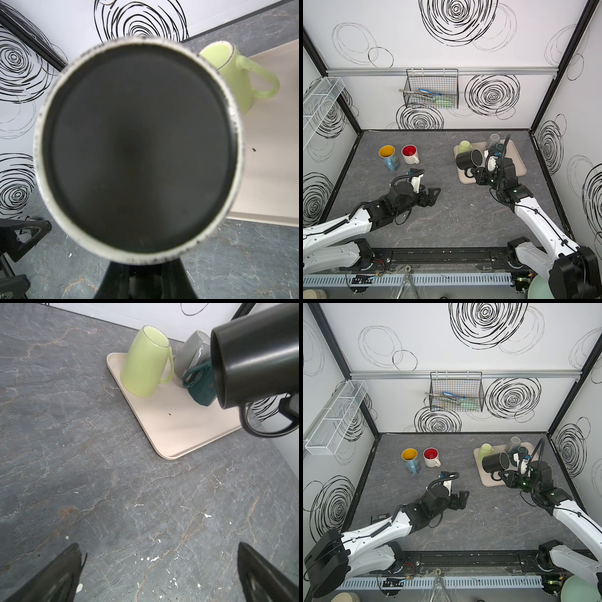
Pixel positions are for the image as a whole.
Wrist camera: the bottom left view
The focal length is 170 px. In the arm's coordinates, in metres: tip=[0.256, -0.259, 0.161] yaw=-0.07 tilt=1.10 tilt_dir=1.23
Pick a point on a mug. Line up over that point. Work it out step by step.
Mug: pixel (277, 349)
Where the gripper would land: (104, 559)
Gap right in the picture ~ 0.078 m
Gap up in the picture ~ 0.143 m
Picture right, in the arm's axes = (cos(yaw), sin(yaw)) = (cos(-0.07), sin(-0.07)) = (0.998, -0.070)
Picture up, in the arm's axes = (-sin(yaw), cos(yaw)) = (0.070, 0.998)
Move = gap right * picture right + gap up * picture up = 0.078 * (0.998, -0.070) + 0.143 * (0.070, 0.998) = (0.088, 0.137) m
Target = tip + move = (0.256, -0.259) + (0.088, 0.137) = (0.344, -0.122) m
Length of the move = sqrt(0.088**2 + 0.137**2) = 0.163 m
Lined up before the move (within 0.02 m)? 0.163 >= 0.02, so no
